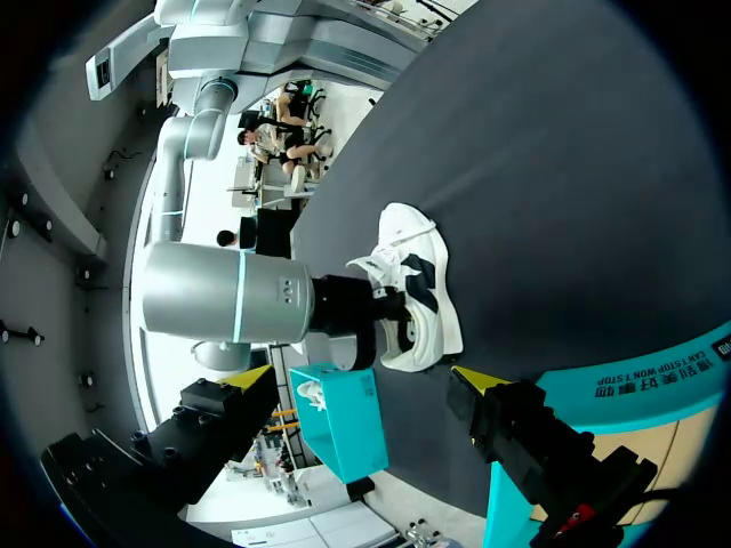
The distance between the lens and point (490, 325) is 30.5cm.
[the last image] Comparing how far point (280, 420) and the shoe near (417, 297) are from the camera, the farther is point (280, 420).
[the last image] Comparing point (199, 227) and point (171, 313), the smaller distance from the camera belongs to point (171, 313).
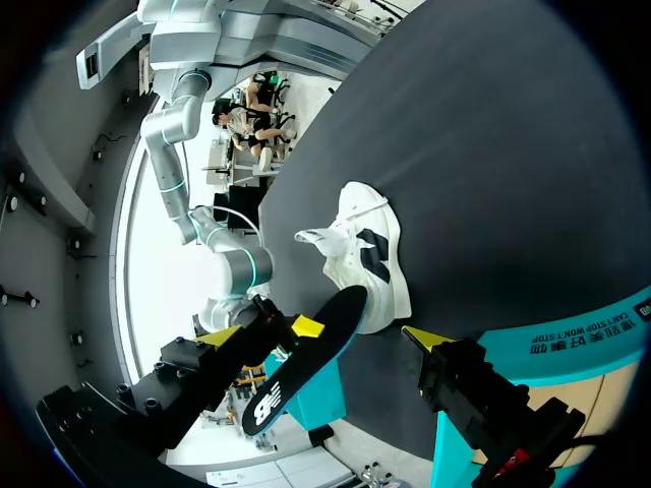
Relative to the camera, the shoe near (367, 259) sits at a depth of 34.1cm.
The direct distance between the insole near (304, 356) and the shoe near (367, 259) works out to 17.8cm.
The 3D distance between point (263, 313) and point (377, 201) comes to 27.4cm.
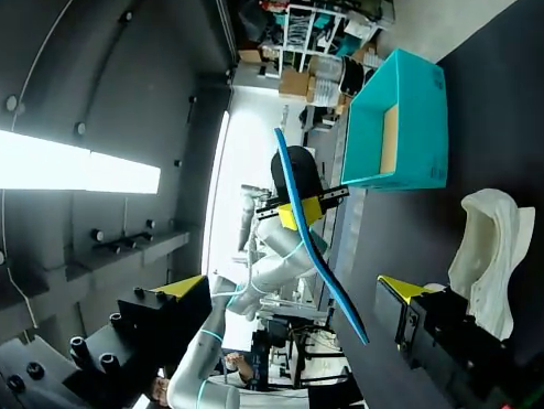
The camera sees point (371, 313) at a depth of 63.4cm.
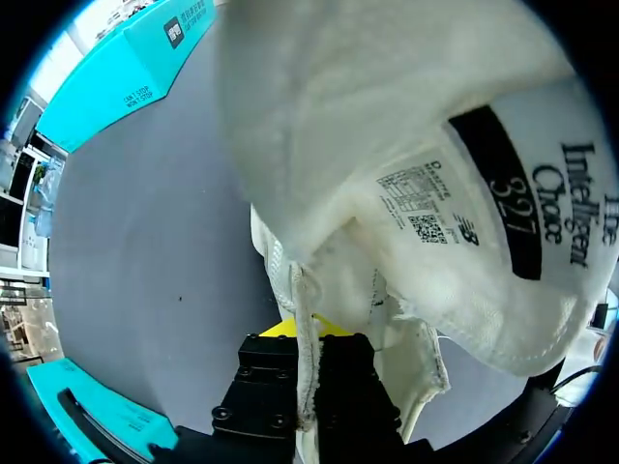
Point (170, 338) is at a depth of 14.4cm.
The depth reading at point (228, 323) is 15.1cm.
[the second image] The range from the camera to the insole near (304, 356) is 24.4cm.
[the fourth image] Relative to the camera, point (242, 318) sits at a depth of 15.2cm.
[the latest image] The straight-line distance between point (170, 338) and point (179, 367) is 3.2cm.
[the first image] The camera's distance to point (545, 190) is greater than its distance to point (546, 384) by 3.1cm.
